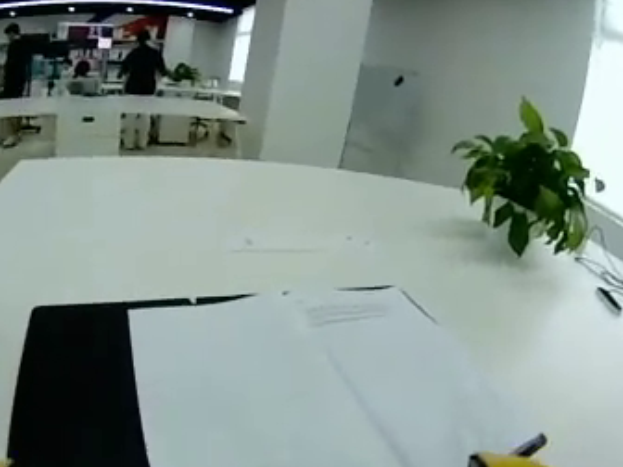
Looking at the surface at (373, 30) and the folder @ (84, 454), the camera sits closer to the folder @ (84, 454).
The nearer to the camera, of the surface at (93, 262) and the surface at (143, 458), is the surface at (143, 458).
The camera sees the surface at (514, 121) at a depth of 2519 mm.
